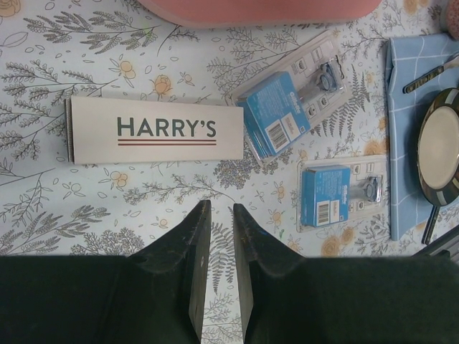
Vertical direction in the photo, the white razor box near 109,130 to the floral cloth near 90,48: up.
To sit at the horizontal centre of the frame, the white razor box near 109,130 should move right.
